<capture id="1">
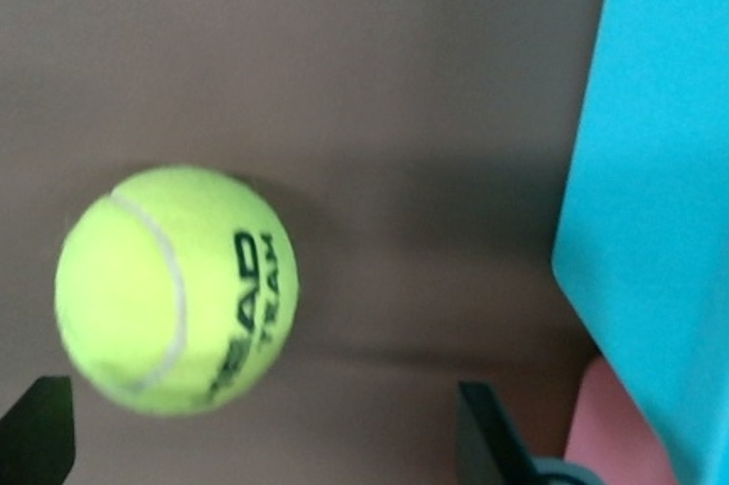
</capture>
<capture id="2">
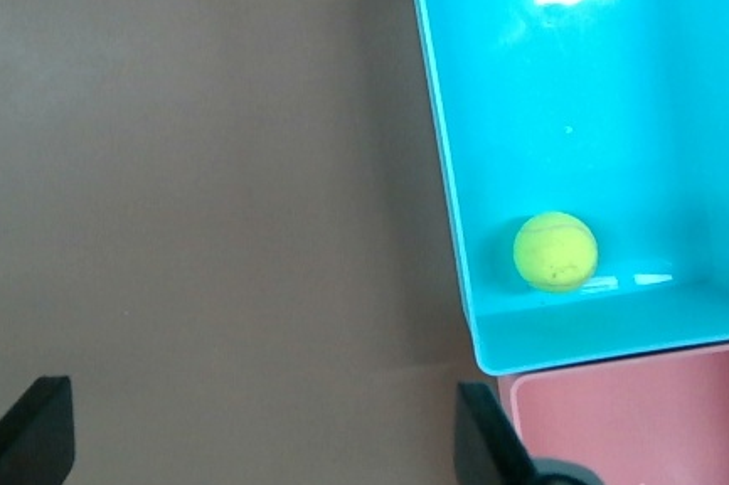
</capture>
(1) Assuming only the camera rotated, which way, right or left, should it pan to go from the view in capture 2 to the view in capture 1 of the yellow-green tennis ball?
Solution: right
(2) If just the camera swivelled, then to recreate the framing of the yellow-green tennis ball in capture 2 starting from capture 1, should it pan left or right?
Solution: left
